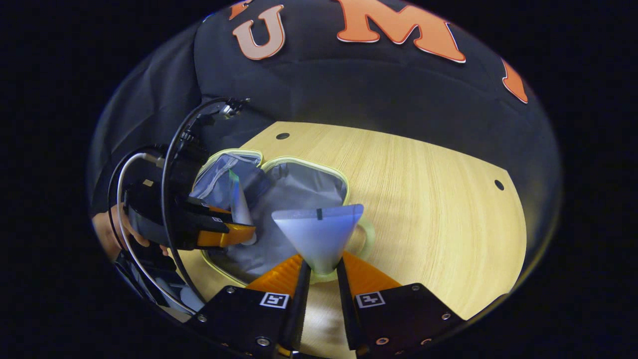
What's the distance to pixel [203, 197] from the camera position (cm)?
Answer: About 35.7 cm from the camera.
Give the depth of pixel [323, 103] relative to the camera. (in cm)
Answer: Somewhere near 55.3 cm.
Does pixel [299, 271] lie farther from the camera than pixel [316, 88]? Return a boolean.
Answer: false
Range to pixel [346, 79] (cm)?
Answer: The camera is 41.2 cm from pixel [346, 79].
